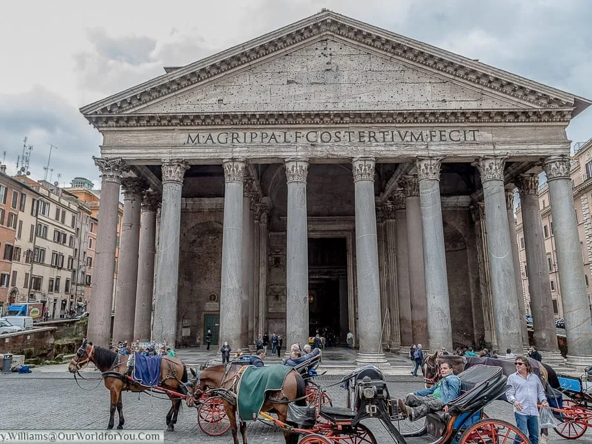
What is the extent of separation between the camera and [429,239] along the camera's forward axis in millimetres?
15888

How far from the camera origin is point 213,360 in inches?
610

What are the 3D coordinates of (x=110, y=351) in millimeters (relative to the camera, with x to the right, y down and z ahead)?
(-3237, 2260, 7467)

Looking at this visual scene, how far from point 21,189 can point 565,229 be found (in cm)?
3834

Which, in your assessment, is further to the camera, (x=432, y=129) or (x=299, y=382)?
(x=432, y=129)

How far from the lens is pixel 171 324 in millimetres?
15547

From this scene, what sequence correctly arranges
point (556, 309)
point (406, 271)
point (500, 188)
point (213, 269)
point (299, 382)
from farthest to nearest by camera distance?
1. point (556, 309)
2. point (213, 269)
3. point (406, 271)
4. point (500, 188)
5. point (299, 382)

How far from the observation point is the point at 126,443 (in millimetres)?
5974

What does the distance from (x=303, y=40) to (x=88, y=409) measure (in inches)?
594

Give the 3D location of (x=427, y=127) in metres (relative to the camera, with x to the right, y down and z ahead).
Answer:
(5.22, -3.73, 16.78)

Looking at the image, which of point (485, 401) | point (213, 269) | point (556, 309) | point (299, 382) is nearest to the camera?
point (485, 401)

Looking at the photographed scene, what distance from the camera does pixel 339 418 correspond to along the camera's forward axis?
5.59 m

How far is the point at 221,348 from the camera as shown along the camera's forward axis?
1462 cm

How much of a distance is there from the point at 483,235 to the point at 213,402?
19.4 m

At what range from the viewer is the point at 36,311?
32451 millimetres

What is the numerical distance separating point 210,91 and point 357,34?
6.49 m

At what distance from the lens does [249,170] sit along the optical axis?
60.5 feet

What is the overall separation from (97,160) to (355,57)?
11217 mm

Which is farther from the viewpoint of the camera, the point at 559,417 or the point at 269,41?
the point at 269,41

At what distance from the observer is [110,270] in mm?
16260

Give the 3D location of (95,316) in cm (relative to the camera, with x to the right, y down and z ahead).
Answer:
(-737, 347, 1573)

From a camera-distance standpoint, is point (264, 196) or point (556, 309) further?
point (556, 309)

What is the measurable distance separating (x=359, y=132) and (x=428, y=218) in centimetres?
429
